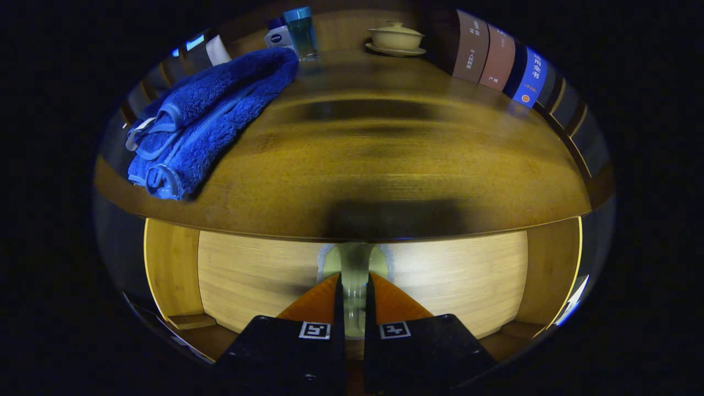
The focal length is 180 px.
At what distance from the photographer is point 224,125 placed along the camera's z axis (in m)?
0.082

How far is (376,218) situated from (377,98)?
0.096 meters

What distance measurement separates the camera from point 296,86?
0.121 meters

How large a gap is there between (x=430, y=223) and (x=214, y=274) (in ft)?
0.406

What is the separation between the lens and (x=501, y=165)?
81 mm

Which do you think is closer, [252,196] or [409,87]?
[252,196]

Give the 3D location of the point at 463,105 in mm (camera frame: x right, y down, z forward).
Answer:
(84, -89, 100)

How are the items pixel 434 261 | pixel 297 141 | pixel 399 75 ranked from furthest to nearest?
pixel 399 75
pixel 297 141
pixel 434 261

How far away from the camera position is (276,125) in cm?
10.1

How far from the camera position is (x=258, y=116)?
0.107 meters

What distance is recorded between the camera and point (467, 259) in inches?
2.83

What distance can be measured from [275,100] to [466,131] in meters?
0.146

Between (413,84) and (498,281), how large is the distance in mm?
173

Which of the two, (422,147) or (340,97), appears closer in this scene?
(422,147)

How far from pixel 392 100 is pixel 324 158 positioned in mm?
70

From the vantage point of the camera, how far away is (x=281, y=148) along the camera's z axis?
0.093 m

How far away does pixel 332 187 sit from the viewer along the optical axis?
3.24 inches

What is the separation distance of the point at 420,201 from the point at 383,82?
0.390 feet

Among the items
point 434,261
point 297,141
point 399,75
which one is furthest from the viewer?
point 399,75

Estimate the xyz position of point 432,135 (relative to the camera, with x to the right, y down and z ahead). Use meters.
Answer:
(0.043, -0.046, 0.089)

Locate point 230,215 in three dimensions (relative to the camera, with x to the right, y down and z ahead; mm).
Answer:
(-68, 6, 81)

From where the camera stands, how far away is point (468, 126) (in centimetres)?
9.1

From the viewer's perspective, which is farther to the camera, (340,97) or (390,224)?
(340,97)
